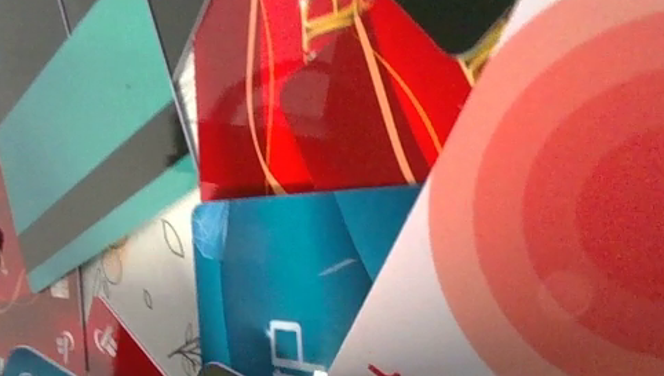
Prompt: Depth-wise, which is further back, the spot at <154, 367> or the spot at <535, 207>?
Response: spot at <154, 367>

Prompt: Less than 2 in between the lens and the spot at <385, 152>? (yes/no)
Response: No.

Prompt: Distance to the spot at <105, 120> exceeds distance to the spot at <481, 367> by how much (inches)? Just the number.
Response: 2.4

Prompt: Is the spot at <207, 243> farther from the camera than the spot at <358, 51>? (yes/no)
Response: Yes.

